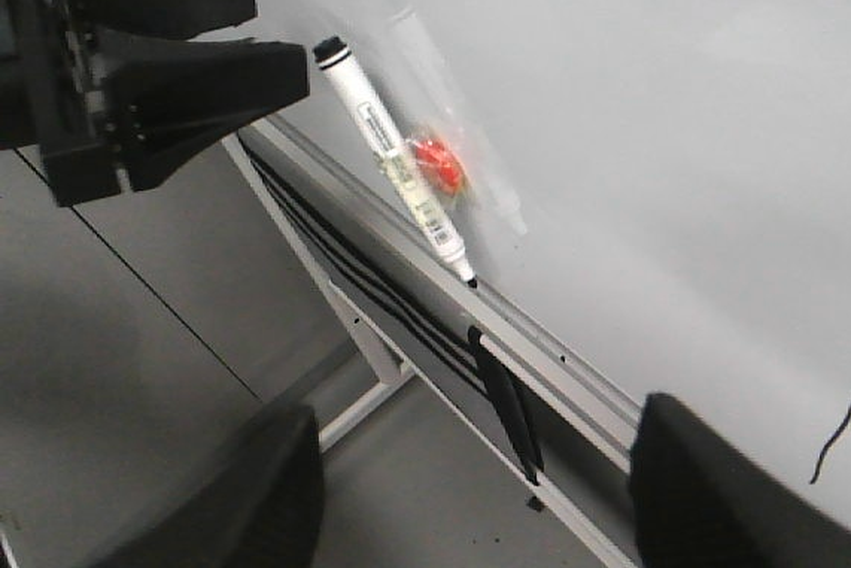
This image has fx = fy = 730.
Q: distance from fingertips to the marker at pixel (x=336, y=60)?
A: Estimated at 21.9 centimeters.
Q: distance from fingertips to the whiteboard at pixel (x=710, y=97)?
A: Estimated at 10.3 centimeters.
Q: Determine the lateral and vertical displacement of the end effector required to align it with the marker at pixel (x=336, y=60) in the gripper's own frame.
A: The gripper should go 5.7 centimeters to the left and 4.0 centimeters up.
